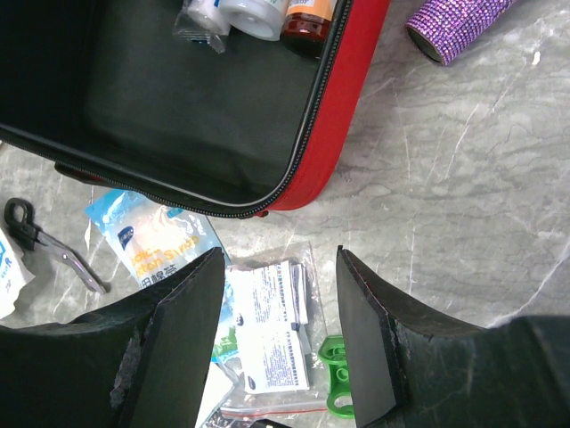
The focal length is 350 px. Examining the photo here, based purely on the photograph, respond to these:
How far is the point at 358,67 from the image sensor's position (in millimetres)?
207

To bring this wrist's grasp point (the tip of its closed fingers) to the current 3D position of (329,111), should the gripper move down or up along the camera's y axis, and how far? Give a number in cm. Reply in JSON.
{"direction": "up", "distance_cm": 7.0}

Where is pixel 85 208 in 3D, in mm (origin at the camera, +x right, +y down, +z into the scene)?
(-179, -3, 302)

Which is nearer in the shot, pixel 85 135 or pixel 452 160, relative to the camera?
pixel 452 160

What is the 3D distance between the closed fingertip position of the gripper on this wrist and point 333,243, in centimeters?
10.9

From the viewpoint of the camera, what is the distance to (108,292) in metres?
0.320

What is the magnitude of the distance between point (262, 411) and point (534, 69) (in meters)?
0.303

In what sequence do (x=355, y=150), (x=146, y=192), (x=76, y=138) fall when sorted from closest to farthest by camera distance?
(x=146, y=192), (x=355, y=150), (x=76, y=138)

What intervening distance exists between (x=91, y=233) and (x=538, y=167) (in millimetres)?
358

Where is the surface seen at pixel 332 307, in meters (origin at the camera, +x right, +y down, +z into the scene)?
(0.030, 0.069, 0.255)

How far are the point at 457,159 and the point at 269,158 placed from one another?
12.9 cm

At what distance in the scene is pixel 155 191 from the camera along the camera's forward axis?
196 millimetres

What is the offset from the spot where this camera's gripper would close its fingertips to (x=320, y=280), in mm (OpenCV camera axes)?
(26, 32, 108)

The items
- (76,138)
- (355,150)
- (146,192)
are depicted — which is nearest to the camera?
(146,192)

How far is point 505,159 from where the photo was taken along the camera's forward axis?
0.216 metres

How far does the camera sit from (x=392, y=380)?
0.063m

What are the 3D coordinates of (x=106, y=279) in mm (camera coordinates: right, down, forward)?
(-171, 62, 320)

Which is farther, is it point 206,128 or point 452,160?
point 206,128

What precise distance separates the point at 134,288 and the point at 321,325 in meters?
0.172

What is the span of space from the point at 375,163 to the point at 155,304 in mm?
189

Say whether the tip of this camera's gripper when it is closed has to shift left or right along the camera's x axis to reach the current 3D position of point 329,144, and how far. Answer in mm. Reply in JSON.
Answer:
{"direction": "right", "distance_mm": 27}

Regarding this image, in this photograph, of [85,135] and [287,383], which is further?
[85,135]

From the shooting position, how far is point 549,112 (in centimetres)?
20.8

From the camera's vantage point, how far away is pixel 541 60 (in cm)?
20.8

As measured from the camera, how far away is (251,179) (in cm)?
26.6

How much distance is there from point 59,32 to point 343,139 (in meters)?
0.246

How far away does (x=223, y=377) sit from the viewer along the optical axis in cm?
27.9
